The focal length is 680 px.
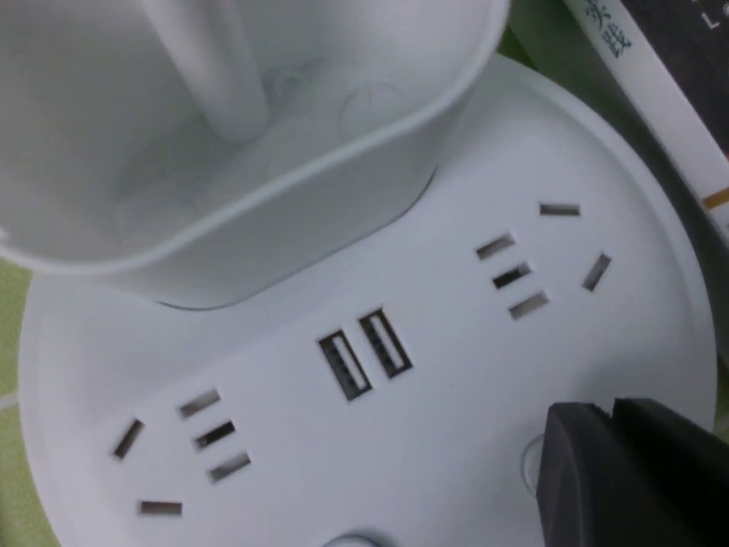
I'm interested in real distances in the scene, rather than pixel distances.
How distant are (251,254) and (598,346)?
0.222 ft

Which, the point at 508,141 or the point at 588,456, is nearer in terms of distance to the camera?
the point at 588,456

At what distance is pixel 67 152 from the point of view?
10.7cm

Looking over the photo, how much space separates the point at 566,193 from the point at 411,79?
0.036 m

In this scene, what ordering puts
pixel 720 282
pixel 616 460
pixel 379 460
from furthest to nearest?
pixel 720 282
pixel 379 460
pixel 616 460

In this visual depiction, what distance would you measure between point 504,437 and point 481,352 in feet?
0.051

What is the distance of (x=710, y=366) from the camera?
127 mm

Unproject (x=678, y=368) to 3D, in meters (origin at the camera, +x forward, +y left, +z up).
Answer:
(0.126, -0.056, -0.017)

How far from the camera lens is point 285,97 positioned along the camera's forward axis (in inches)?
5.32

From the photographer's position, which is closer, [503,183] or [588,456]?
[588,456]

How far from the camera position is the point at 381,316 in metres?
0.124

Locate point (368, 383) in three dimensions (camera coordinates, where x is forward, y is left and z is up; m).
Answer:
(0.123, -0.001, -0.020)

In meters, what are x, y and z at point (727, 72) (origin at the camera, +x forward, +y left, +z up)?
(0.122, -0.063, 0.035)

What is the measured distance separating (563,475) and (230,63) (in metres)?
0.081

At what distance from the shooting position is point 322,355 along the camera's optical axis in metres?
0.123

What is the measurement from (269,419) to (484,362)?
0.131 ft

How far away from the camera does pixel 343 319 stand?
0.408ft

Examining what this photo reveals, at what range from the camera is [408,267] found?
0.412 ft

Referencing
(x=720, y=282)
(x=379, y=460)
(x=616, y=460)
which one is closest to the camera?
(x=616, y=460)

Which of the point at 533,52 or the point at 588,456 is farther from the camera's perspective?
the point at 533,52

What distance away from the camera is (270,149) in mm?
134

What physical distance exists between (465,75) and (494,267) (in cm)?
5.4

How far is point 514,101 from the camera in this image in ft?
0.429
